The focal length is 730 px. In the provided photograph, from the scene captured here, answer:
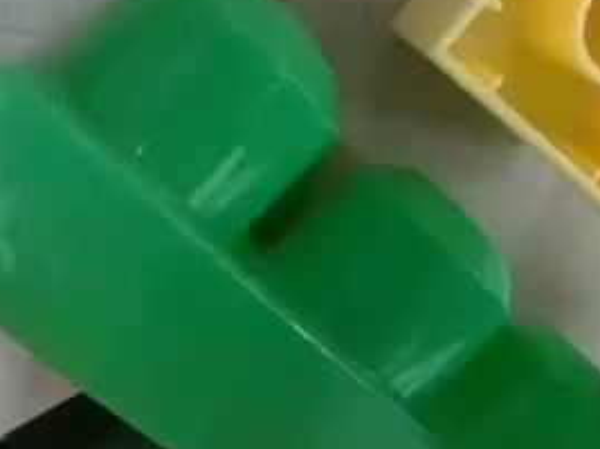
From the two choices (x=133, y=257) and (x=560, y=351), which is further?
(x=560, y=351)

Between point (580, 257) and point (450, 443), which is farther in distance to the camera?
point (580, 257)

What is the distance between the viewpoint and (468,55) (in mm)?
75

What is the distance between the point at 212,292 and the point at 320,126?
0.71 inches

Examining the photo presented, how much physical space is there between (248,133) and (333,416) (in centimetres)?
2.8

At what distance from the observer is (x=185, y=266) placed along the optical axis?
0.208 feet

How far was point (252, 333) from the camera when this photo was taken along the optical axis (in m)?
0.067

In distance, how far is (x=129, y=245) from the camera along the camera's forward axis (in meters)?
0.062

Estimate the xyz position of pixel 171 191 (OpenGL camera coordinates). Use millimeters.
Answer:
(-11, 3, -64)

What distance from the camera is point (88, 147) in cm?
5.9

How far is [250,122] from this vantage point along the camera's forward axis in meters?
0.065

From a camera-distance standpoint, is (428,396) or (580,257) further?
(580,257)

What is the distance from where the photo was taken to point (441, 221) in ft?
0.246

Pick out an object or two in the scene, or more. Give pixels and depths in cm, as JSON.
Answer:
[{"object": "long green brick", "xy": [315, 398], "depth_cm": 7.0}]

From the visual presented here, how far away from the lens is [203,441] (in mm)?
71

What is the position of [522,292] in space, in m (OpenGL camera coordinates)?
(0.033, -0.010, -0.106)

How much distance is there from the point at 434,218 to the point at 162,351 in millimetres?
30

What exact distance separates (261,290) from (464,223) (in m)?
0.025
